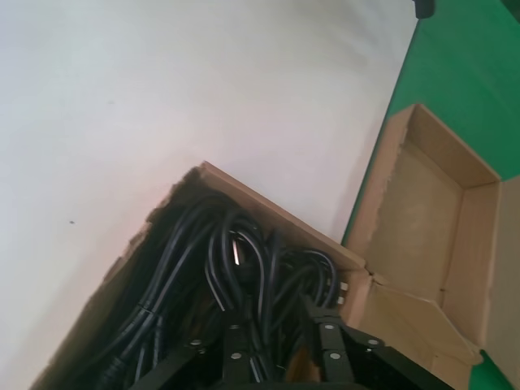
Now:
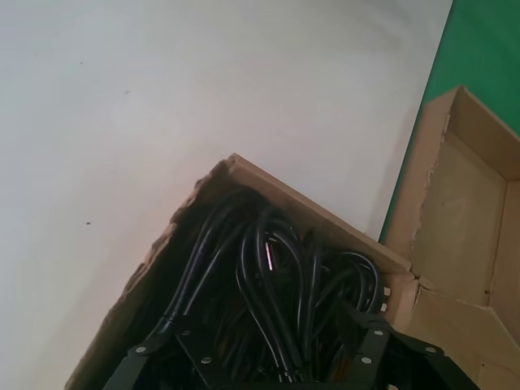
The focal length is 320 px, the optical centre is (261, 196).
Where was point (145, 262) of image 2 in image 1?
[123, 255]
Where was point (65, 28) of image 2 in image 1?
[54, 45]
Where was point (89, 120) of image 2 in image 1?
[75, 129]
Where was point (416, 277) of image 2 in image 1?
[370, 273]
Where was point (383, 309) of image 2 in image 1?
[340, 303]
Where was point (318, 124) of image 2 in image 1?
[287, 135]
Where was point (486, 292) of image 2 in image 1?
[441, 289]
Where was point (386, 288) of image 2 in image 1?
[343, 284]
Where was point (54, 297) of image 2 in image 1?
[38, 289]
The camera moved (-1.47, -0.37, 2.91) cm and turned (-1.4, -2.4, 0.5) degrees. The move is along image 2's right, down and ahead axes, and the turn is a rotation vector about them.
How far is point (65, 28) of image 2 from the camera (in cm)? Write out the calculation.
Same point in image 1: (54, 45)
Lens distortion: small
With the camera's turn undone = (54, 45) rotated by (1.4, 2.4, -0.5) degrees = (69, 41)
Disparity in y = 41 − 28 = 13 px
Pixels from centre = 41 − 196 = -155 px
Depth = (focal length × move down − pixels from centre × move ahead) ÷ disparity = (320 × (-0.37) − (-155) × 2.91) ÷ 13 = (-118.4 − (-451.05)) ÷ 13 = 332.65 ÷ 13 = 25.6 cm
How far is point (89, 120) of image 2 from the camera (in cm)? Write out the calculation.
Same point in image 1: (75, 129)
Lens distortion: small
With the camera's turn undone = (75, 129) rotated by (1.4, 2.4, -0.5) degrees = (91, 124)
Disparity in y = 124 − 120 = 4 px, too small to triangulate
Depth by eye ≈ 23.8 cm
